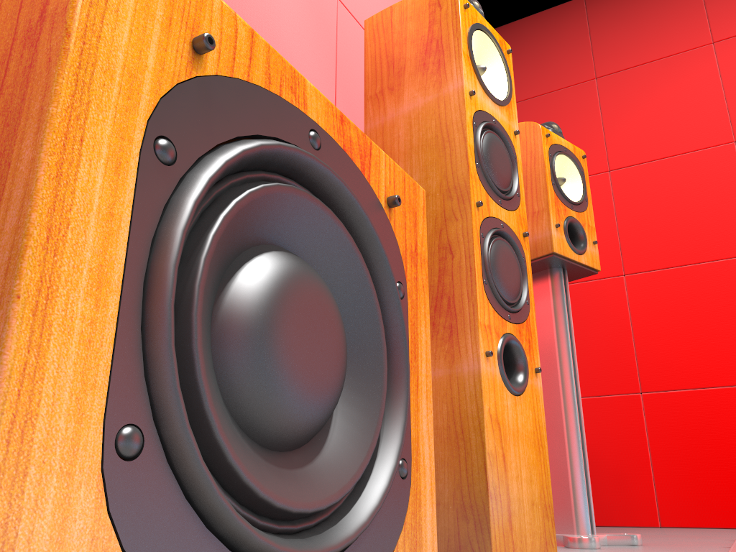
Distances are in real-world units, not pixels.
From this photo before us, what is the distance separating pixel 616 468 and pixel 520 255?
1.75 metres

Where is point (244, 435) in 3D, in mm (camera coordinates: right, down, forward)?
(-67, 86, 342)

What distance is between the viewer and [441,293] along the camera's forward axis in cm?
102

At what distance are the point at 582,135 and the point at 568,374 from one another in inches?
72.1

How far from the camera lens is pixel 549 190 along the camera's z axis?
1559 mm

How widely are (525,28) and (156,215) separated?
343 cm

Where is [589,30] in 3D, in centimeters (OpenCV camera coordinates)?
(109, -121, 314)

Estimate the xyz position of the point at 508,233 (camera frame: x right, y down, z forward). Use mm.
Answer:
(243, -73, 1102)

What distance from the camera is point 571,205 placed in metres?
1.61

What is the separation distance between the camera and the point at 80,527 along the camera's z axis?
23 centimetres

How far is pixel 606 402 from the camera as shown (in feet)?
8.52

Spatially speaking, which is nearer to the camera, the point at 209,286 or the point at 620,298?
the point at 209,286

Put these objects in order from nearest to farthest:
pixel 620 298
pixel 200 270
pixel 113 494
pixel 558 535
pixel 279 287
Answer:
pixel 113 494, pixel 200 270, pixel 279 287, pixel 558 535, pixel 620 298

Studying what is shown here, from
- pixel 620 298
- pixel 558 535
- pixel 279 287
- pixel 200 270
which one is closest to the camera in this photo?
pixel 200 270

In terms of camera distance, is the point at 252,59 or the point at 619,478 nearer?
the point at 252,59

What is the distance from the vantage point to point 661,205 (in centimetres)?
272

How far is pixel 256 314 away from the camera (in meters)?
0.35

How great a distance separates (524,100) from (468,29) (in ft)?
7.11

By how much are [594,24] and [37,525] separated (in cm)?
343

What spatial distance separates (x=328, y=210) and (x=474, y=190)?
2.19ft

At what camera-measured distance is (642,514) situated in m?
2.42

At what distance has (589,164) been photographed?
2.94 m

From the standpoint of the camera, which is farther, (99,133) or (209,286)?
(209,286)
